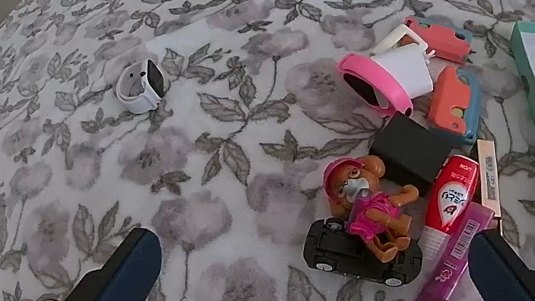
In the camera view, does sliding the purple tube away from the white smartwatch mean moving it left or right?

right

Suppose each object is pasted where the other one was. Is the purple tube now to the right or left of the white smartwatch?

left

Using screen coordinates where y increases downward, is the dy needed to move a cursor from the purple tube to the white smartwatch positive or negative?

negative

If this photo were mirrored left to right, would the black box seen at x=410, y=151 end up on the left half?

yes

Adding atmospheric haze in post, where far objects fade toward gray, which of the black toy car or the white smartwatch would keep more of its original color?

the black toy car

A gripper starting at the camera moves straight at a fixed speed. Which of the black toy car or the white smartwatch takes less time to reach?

the black toy car

